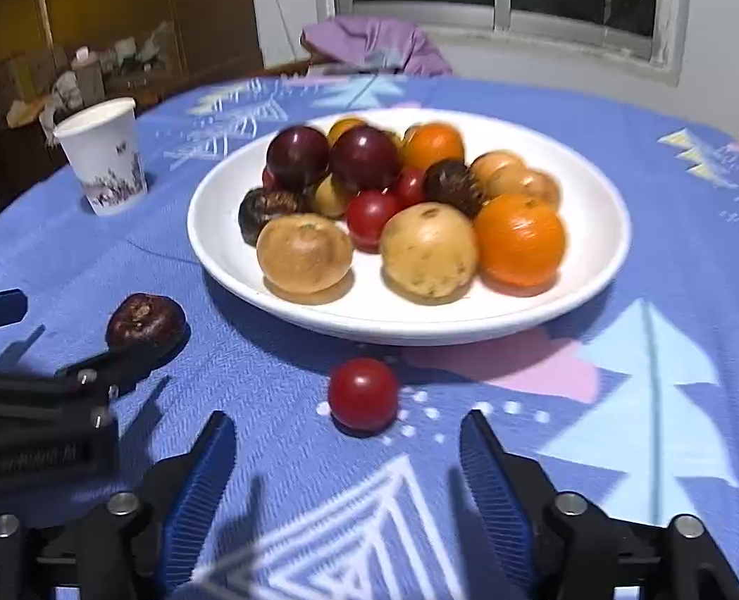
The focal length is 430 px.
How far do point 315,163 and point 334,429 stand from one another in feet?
0.495

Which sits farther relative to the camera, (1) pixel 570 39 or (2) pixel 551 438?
(1) pixel 570 39

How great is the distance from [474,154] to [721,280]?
20.8cm

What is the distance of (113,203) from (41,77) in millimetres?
1726

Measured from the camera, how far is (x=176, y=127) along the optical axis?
0.461 metres

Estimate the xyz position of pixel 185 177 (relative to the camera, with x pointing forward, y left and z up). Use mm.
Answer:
(352, 163, 110)

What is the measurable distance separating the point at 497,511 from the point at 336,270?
131mm

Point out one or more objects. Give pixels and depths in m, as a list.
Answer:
- paper cup [104,155]: 0.276 m
- white oval plate [594,222]: 0.229 m
- dark brown-red fruit [146,321]: 0.182 m
- small red tomato [363,395]: 0.151 m

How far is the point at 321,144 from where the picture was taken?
0.240m

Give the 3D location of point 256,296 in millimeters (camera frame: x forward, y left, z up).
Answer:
(167, 45, 1)

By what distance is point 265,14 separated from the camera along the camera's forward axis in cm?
121.5

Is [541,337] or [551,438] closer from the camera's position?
[551,438]

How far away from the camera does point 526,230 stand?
187 mm

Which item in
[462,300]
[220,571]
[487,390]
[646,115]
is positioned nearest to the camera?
[220,571]

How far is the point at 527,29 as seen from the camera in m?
1.132

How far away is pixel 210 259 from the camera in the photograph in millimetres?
189

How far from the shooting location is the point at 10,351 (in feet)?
0.639

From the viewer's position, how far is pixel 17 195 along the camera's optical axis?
1.291 metres
